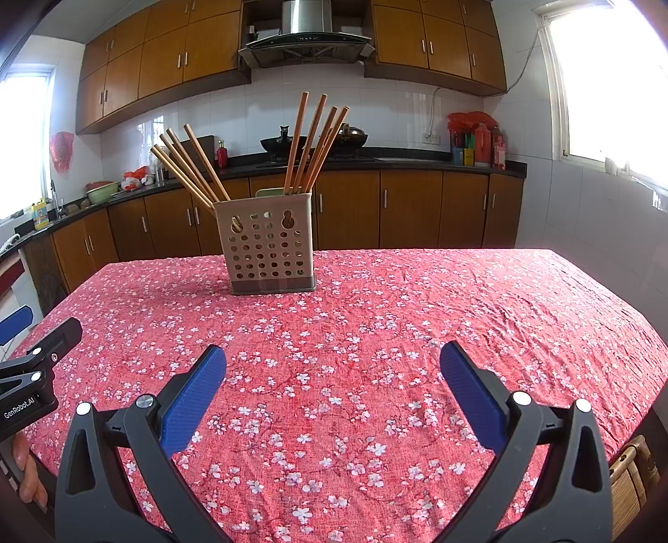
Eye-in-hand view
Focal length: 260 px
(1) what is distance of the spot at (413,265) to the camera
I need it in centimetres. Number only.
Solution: 46.0
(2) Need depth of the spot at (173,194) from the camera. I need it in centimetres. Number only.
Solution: 133.8
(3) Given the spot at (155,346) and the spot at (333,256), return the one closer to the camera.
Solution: spot at (155,346)
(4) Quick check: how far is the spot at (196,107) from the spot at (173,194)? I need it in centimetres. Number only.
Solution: 90.9
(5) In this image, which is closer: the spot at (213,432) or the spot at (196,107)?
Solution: spot at (213,432)
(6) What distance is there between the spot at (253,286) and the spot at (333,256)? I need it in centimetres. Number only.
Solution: 18.1
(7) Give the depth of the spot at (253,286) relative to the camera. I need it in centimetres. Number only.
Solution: 37.5
